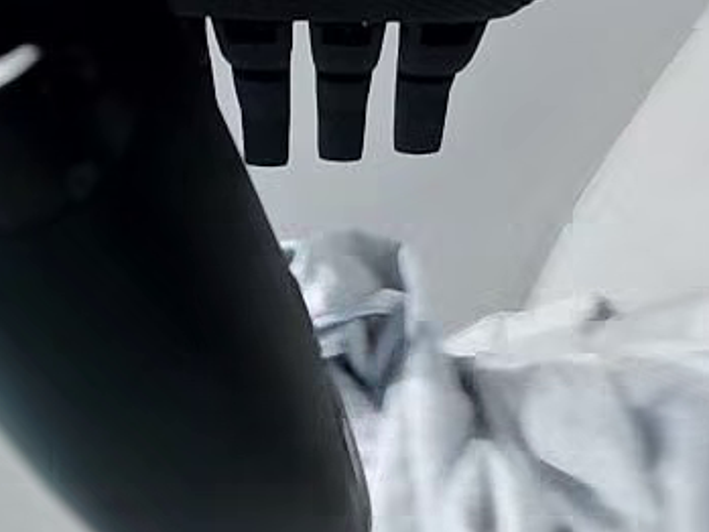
[INFO] nearer of point (508, 252) and point (360, 394): Point (360, 394)
[INFO] greater camera distance (point (649, 143), point (624, 342)): Point (649, 143)
[INFO] point (665, 181) distance to camera: 19 inches
[INFO] point (500, 173) range from camera: 22 inches
[INFO] point (577, 212) depth (from camera): 22 inches
